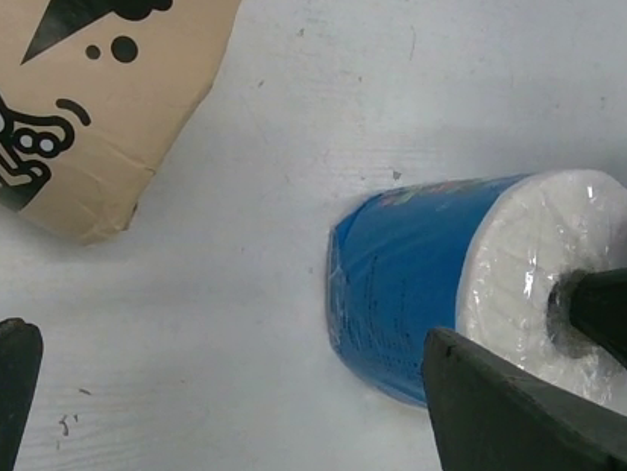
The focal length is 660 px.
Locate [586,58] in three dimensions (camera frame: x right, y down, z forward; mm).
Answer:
(162, -105, 412)

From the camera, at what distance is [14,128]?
0.180 metres

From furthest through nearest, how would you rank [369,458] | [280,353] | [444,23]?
1. [444,23]
2. [369,458]
3. [280,353]

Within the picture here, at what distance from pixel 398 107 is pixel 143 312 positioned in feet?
0.550

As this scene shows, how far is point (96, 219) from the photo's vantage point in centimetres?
20.1

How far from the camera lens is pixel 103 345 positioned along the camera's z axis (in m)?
0.276

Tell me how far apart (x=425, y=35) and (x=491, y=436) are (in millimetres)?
286

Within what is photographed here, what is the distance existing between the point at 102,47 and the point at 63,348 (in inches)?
5.51

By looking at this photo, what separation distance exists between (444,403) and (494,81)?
282 mm

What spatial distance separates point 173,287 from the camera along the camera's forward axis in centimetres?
29.1

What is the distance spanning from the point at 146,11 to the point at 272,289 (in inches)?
6.12

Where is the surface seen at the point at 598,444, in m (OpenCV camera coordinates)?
(0.035, 0.026, 0.084)

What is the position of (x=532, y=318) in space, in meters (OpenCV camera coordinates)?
(0.080, 0.031, 0.249)

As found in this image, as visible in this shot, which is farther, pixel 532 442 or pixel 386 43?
pixel 386 43

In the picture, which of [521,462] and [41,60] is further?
[41,60]

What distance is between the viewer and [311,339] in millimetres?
323

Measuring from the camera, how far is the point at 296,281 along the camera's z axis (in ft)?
1.050

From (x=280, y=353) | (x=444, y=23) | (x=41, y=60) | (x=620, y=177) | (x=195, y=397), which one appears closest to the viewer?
(x=41, y=60)

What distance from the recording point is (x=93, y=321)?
27.4 cm

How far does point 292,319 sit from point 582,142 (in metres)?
0.215

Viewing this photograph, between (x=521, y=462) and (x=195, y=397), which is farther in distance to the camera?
(x=195, y=397)

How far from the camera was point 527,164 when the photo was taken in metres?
0.389

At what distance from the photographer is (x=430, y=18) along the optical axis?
35.9 centimetres
